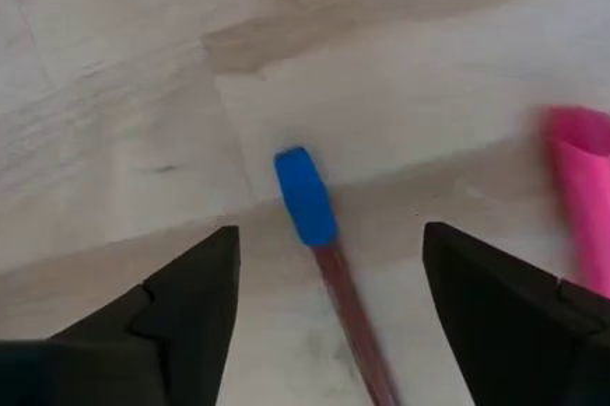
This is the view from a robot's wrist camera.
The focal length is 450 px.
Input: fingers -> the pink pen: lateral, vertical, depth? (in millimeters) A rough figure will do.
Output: 76 to the right / 4 up / 17 forward
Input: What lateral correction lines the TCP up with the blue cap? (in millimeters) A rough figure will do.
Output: 5 to the left
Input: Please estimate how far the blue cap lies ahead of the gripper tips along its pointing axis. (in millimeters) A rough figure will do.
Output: 28
